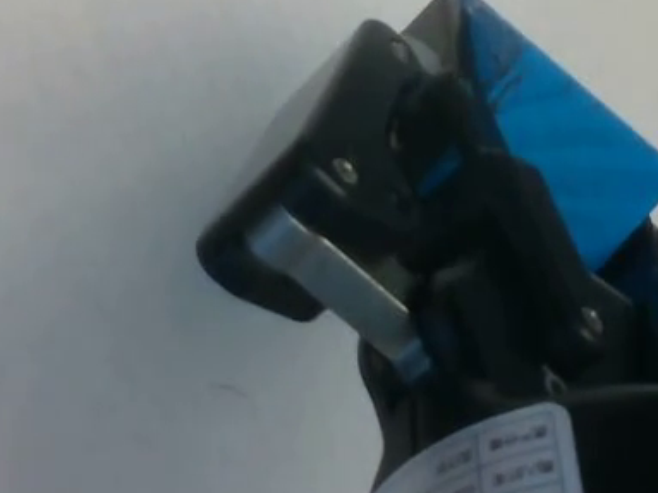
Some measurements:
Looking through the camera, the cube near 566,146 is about 20.9 centimetres away.
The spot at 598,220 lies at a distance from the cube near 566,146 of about 1.6 centimetres.
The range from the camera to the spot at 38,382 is 40.2 centimetres.
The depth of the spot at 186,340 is 41.1 centimetres.
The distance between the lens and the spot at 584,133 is 21.0 centimetres.
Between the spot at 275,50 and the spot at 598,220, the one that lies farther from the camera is the spot at 275,50.
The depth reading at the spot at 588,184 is 21.0 centimetres.
